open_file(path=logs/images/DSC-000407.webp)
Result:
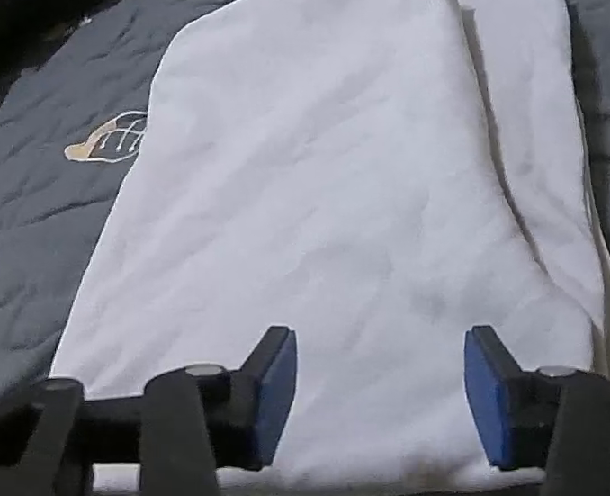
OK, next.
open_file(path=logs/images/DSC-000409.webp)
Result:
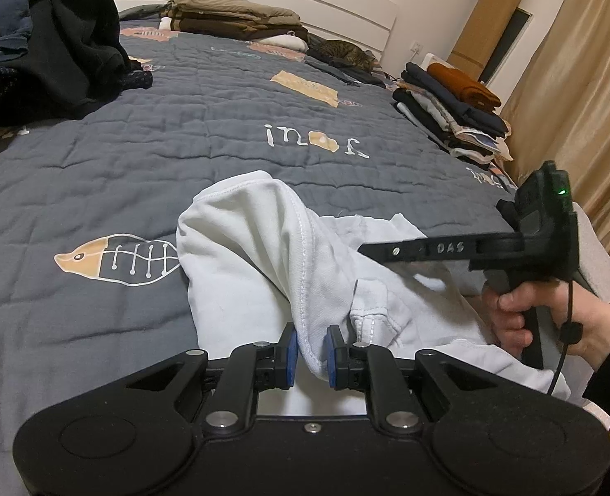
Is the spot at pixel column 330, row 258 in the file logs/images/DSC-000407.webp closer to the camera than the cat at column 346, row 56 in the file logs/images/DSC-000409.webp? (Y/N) Y
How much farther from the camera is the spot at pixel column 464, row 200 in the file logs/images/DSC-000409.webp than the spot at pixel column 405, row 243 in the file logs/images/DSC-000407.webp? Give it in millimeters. 320
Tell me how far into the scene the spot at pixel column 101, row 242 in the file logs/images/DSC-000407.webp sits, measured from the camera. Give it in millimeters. 370
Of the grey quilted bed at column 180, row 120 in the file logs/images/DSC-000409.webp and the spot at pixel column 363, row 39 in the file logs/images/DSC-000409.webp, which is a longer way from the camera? spot at pixel column 363, row 39 in the file logs/images/DSC-000409.webp
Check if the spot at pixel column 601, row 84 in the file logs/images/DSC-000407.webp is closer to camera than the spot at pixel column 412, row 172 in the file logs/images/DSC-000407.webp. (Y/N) N
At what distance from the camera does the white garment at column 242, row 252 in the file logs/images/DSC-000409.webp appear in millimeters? 205
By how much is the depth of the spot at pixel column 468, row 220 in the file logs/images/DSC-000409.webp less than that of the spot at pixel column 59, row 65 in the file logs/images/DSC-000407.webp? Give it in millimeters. 164
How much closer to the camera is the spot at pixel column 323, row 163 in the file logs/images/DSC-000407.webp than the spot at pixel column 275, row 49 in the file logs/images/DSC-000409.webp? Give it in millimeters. 818
